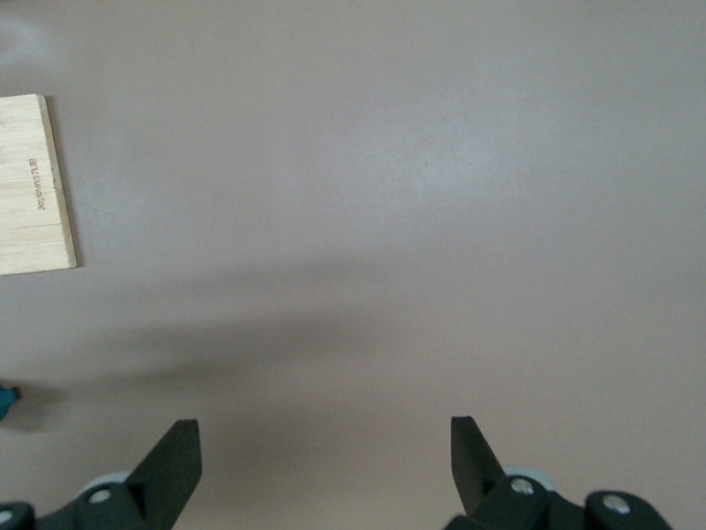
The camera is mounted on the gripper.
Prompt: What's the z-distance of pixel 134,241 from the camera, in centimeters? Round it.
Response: It's about 60 centimeters away.

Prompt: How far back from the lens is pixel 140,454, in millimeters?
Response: About 648 millimeters.

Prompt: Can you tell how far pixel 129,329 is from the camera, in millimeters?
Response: 622 millimeters or so.

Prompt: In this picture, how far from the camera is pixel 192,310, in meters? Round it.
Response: Somewhere near 0.61 meters.

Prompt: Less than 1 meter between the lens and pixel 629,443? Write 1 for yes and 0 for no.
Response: 1

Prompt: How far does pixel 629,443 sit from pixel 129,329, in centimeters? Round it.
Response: 75 centimeters or so.

